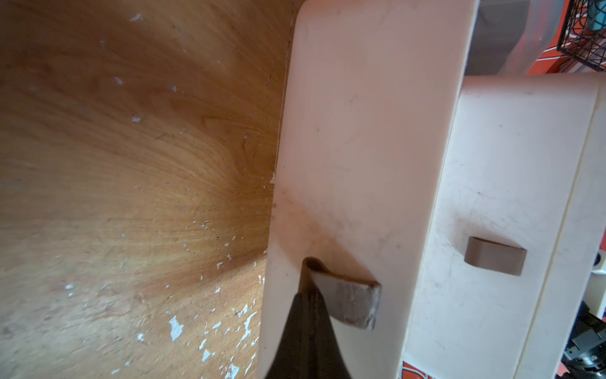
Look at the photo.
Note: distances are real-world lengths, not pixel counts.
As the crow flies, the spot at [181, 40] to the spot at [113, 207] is 0.098 m.
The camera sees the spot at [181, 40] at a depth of 0.127 m.
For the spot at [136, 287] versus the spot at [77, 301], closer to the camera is the spot at [77, 301].
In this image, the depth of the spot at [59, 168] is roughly 0.095 m.
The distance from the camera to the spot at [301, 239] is 0.102 m.
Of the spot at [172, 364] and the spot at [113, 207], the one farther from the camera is the spot at [172, 364].
